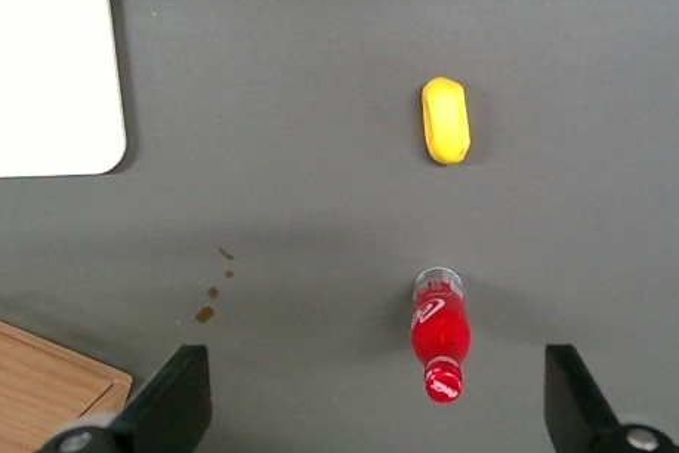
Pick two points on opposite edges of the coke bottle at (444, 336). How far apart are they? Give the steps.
Physical span ≈ 5.2 cm
Edge pixels: (410, 336), (471, 336)
Apparent span = 471 - 410 = 61 px
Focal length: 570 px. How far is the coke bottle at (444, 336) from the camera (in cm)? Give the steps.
Depth = focal length × physical span / apparent span = 570 × 5.2 / 61 = 48.6 cm
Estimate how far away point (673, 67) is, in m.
0.56
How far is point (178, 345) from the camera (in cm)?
62.0
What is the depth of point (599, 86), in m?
0.57
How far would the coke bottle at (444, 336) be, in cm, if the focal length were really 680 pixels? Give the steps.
Depth = focal length × physical span / apparent span = 680 × 5.2 / 61 = 58.0 cm
